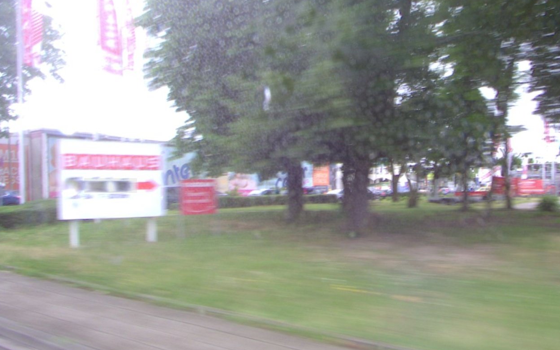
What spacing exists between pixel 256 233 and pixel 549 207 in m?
16.5

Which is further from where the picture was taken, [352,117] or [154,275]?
[352,117]

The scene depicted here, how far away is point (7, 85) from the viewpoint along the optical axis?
32.3m

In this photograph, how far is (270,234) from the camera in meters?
13.8

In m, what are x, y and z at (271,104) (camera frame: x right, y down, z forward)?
(-0.17, -1.61, 10.73)

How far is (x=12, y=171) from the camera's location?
36853 mm

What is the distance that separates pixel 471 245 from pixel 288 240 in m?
4.85

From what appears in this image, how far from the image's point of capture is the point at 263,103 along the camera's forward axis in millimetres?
10629

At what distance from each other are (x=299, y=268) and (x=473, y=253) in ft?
14.6

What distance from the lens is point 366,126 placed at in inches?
405

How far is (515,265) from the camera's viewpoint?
7.24 m

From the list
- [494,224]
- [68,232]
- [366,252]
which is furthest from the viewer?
[494,224]

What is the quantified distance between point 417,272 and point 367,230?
4.94 m

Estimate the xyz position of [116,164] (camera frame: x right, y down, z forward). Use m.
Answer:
(-4.39, -0.27, 12.66)

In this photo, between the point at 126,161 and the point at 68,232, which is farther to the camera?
the point at 68,232

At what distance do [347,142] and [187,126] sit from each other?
33.3 ft

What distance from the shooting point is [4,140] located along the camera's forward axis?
4352cm

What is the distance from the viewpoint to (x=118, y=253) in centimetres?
987

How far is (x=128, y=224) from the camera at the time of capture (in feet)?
56.4

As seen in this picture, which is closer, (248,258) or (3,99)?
(248,258)

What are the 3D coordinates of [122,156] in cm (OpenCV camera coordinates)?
(-423, -47, 1271)

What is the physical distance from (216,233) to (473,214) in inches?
541

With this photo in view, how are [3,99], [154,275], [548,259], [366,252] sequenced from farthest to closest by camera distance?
[3,99]
[366,252]
[548,259]
[154,275]
